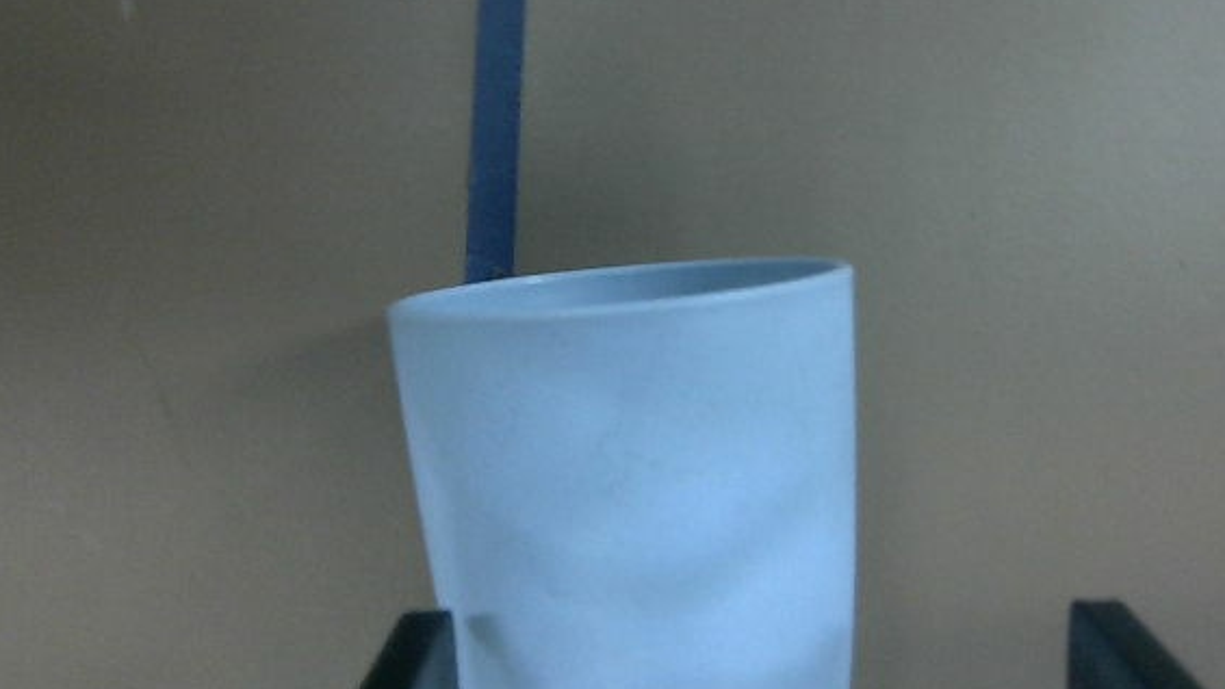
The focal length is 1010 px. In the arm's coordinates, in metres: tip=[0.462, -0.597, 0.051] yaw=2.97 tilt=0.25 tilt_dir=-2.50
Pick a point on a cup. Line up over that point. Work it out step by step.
Cup: at (629, 436)
Spot straight below the gripper: (755, 630)
Error right in the picture ~ -0.022 m
Error up in the picture ~ 0.032 m
Picture right, in the arm's axes = (cos(yaw), sin(yaw)) = (cos(2.97), sin(2.97)) = (-0.985, 0.171)
Picture up, in the arm's axes = (-sin(yaw), cos(yaw)) = (-0.171, -0.985)
Move = error right * picture right + error up * picture up = -0.022 * (-0.985, 0.171) + 0.032 * (-0.171, -0.985) = (0.016, -0.035) m
Goal = tip + move = (0.462, -0.597) + (0.016, -0.035) = (0.478, -0.632) m
Distance to move = sqrt(0.016**2 + (-0.035)**2) = 0.038 m
Already lined up (within 0.02 m)? 0.038 >= 0.02, so no
